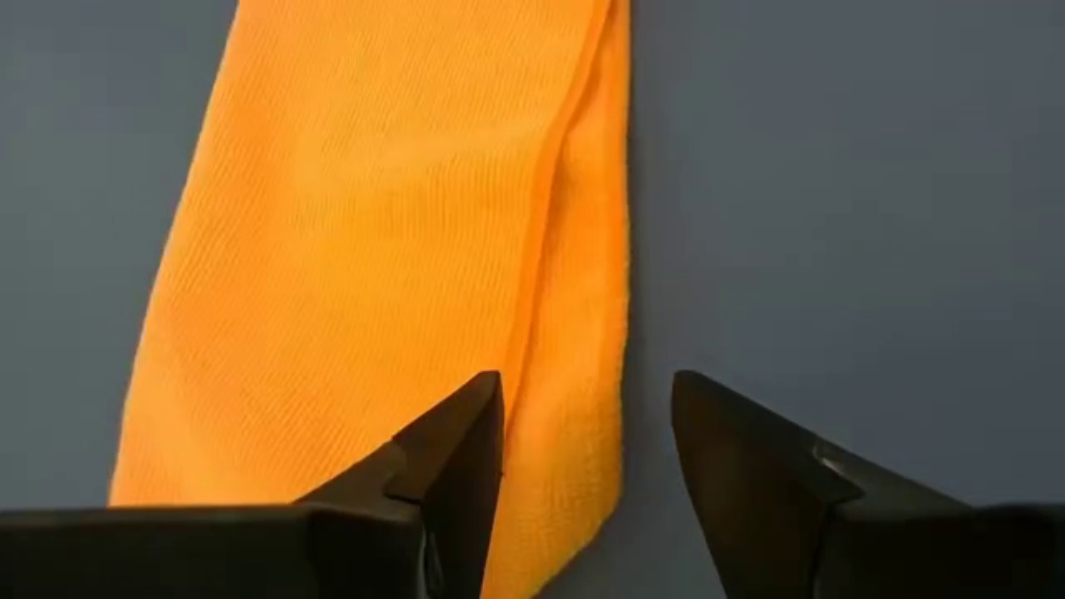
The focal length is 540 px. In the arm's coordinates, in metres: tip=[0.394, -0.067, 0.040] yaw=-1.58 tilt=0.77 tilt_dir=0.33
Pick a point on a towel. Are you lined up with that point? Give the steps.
Towel: at (368, 250)
Going straight down, the gripper lands at: (612, 419)
Gap right in the image ≈ -0.066 m
Gap up in the image ≈ 0.050 m
Image right, in the arm's axes = (cos(yaw), sin(yaw)) = (cos(-1.58), sin(-1.58)) = (-0.009, -1.000)
Image up, in the arm's axes = (-sin(yaw), cos(yaw)) = (1.000, -0.009)
Move = gap right × image right + gap up × image up = -0.066 × (-0.009, -1.000) + 0.050 × (1.000, -0.009) = (0.051, 0.066) m
Goal = tip + move = (0.394, -0.067) + (0.051, 0.066) = (0.445, -0.001) m
Length of the move = √(0.051² + 0.066²) = 0.083 m
Lined up (within 0.02 m)? 0.083 ≥ 0.02, so no
